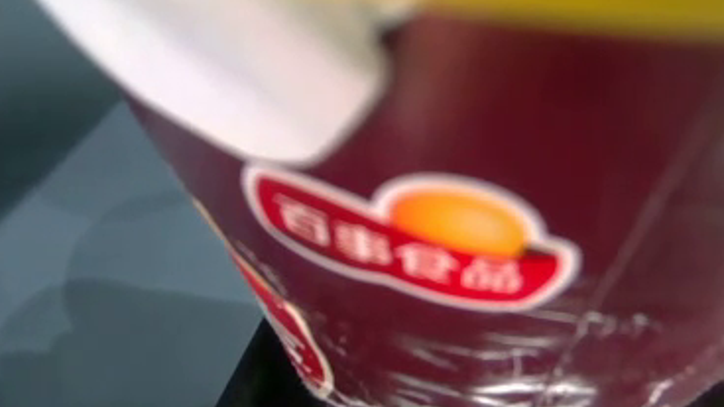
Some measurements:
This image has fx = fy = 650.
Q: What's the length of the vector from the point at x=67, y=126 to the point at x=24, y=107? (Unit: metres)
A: 0.020
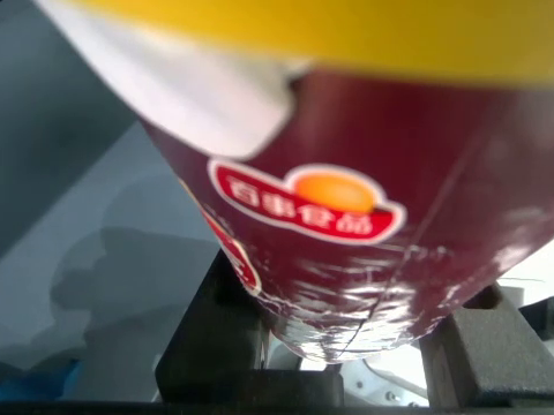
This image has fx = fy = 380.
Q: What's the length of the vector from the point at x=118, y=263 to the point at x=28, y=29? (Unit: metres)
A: 0.225
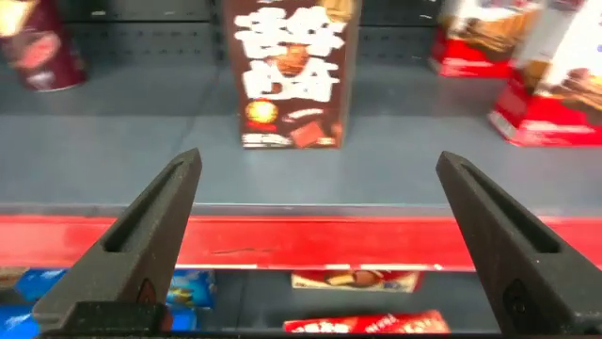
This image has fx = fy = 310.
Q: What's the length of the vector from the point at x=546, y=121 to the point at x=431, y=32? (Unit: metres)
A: 0.195
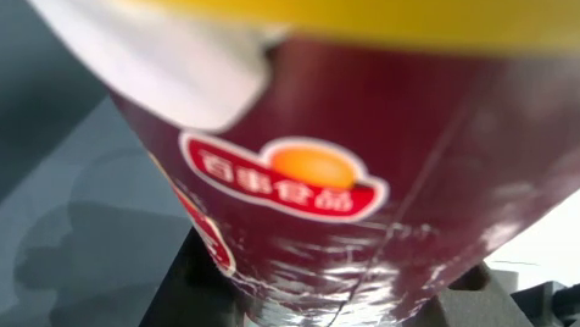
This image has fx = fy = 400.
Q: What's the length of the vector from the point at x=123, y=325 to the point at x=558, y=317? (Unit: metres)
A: 0.261
